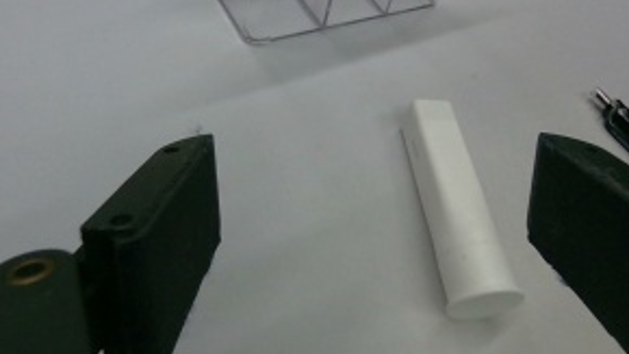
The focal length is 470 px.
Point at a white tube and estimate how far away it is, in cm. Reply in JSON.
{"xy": [458, 207], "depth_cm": 17.3}
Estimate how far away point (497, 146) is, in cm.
22.7
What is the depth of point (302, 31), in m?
0.245
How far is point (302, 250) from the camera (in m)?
0.173
